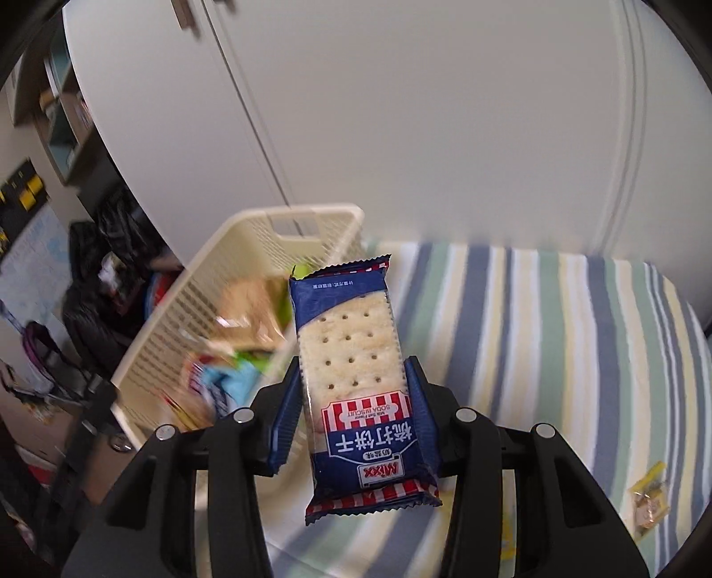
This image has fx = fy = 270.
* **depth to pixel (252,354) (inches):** 9.3
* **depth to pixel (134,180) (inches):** 16.9
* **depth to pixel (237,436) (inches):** 2.6
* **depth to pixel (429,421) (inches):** 3.1
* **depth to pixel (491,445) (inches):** 2.4
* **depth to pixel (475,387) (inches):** 8.7
